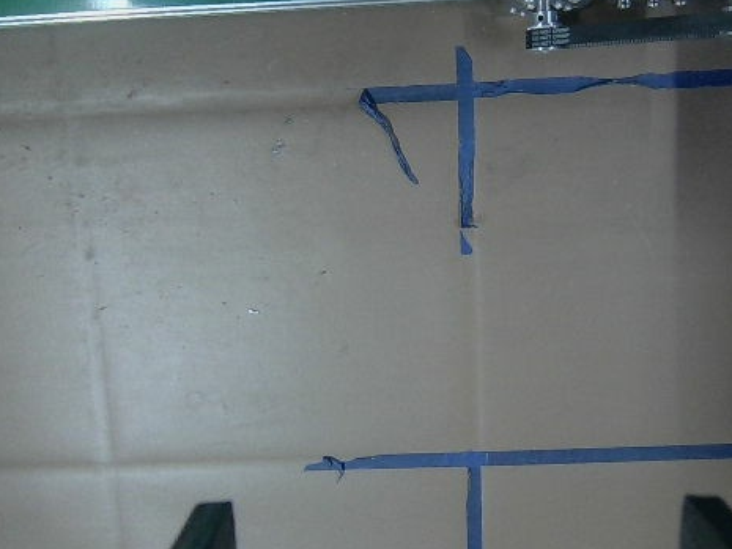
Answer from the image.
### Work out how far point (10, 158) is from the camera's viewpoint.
475 mm

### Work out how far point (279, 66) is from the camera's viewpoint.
451 mm

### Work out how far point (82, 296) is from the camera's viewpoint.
488 mm

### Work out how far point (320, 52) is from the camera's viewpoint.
448 mm

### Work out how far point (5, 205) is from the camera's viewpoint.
481 mm

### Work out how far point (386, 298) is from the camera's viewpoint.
474 mm

